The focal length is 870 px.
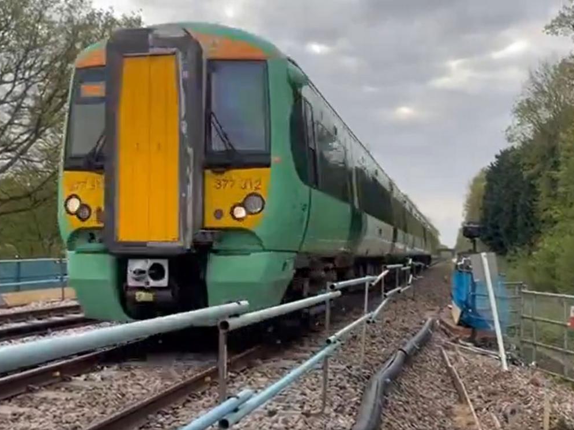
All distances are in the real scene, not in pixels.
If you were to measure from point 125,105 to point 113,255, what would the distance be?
149 cm

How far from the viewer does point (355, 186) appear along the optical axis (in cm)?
1443

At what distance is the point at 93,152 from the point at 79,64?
105 centimetres

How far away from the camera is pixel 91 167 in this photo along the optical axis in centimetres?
874

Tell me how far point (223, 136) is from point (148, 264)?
1.47 meters

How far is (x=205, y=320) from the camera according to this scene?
11.7 feet

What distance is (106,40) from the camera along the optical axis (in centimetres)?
888

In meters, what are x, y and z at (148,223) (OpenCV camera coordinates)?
(-1.34, 0.08, 8.38)

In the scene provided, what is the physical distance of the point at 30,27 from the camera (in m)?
27.1

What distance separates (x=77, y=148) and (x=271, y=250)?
2.30 meters

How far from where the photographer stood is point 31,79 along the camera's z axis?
27707mm

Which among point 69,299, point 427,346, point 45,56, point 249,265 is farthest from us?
point 45,56

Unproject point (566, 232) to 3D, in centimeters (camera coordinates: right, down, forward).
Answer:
(1244, 77, 3890)

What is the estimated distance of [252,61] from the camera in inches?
350

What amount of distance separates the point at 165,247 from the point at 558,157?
133 ft

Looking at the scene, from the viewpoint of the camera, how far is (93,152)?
8.78 meters

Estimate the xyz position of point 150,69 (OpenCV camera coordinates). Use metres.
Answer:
(-1.34, -1.43, 8.50)

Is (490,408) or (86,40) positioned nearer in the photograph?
(490,408)

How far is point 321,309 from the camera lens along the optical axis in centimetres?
1281

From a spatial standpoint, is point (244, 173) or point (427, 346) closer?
point (244, 173)

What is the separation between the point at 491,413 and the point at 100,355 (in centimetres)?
393

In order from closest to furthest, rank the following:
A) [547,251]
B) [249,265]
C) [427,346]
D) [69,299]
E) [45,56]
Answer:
[249,265], [427,346], [69,299], [45,56], [547,251]

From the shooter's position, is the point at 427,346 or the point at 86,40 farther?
the point at 86,40
